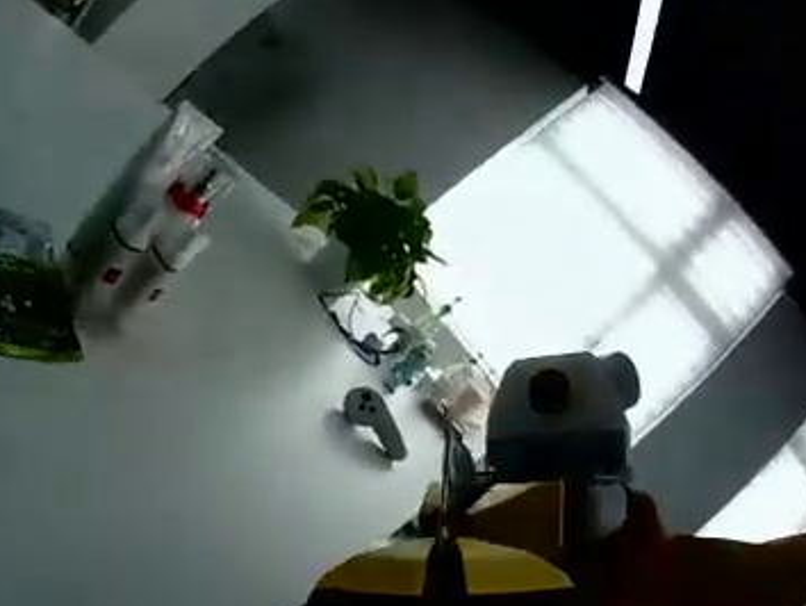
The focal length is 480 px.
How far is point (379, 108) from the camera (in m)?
2.804
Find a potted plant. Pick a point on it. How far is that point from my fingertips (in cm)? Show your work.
Where the fingertips would meet: at (429, 502), depth: about 12.4 cm
Potted plant: at (383, 231), depth: about 119.8 cm
Ahead = object depth - fingertip depth = 119.8 - 12.4 = 107.4 cm
Right of the fingertips: about -13.7 cm
Down from the fingertips: about -26.7 cm
Distance = sqrt(ahead^2 + right^2 + down^2) = sqrt(107.4^2 + (-13.7)^2 + (-26.7)^2) = 111.5 cm
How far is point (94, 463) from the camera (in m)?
0.235
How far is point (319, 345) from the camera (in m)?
0.857
